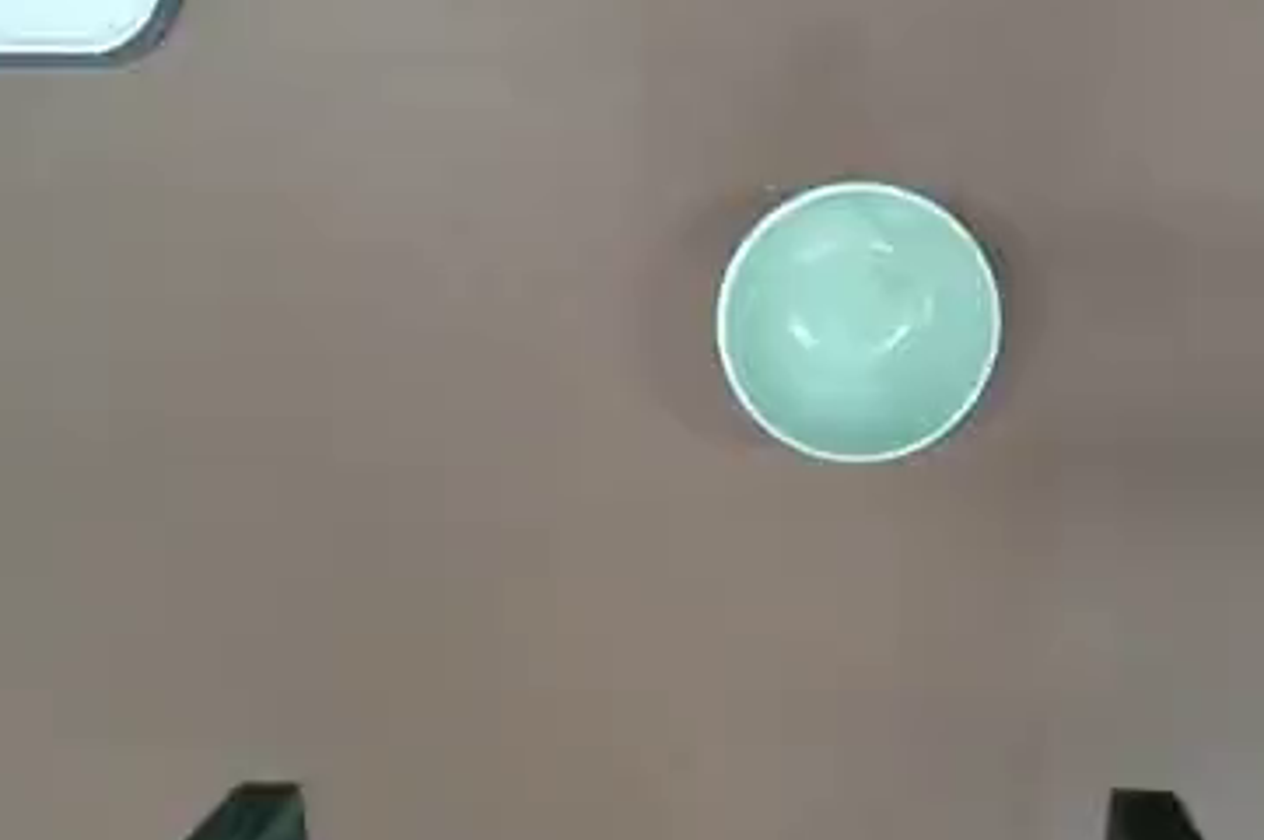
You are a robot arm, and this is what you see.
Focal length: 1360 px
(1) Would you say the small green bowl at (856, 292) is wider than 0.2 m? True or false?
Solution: false
